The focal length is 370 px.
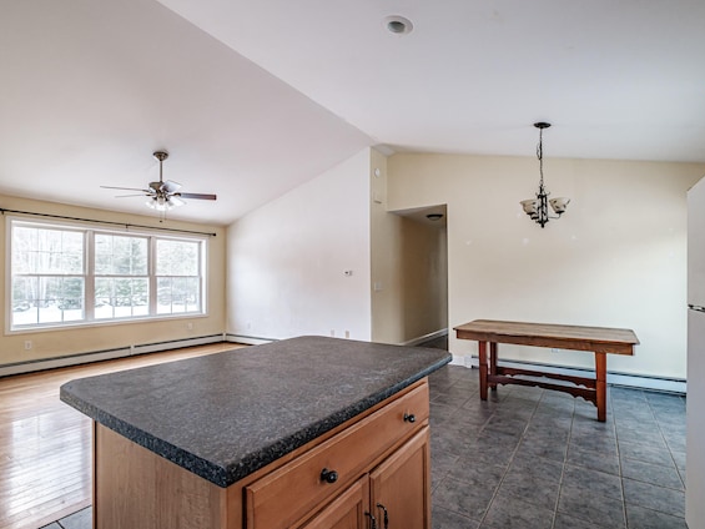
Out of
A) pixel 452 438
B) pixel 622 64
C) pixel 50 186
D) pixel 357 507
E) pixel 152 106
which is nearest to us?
pixel 357 507

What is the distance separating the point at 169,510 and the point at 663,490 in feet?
8.80

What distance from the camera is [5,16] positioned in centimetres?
249

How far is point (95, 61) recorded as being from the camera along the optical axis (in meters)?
2.96

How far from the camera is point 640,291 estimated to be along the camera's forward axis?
3981 mm

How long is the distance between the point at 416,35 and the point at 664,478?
3.16 m

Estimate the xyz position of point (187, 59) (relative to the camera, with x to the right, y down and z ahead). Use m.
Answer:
(-1.38, -1.72, 3.12)

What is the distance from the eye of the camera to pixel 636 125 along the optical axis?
304cm

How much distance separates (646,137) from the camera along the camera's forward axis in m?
3.28

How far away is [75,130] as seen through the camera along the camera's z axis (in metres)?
3.71

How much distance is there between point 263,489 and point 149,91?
12.2 ft

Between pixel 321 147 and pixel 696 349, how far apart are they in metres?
4.50

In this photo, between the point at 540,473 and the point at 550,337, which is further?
the point at 550,337

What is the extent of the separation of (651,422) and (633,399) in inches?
24.4

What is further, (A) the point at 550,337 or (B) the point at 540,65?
(A) the point at 550,337

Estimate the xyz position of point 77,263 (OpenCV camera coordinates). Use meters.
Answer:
(-4.01, -0.01, 5.47)

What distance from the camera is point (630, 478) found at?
2.26m

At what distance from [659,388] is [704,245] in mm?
3387

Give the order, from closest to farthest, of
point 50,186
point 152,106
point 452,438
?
point 452,438 < point 152,106 < point 50,186

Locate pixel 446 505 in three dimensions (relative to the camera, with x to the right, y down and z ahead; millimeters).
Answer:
(521, 1339, 2035)

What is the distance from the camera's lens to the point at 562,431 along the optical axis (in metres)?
2.95

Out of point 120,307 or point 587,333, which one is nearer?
point 587,333

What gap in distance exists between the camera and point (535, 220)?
171 inches
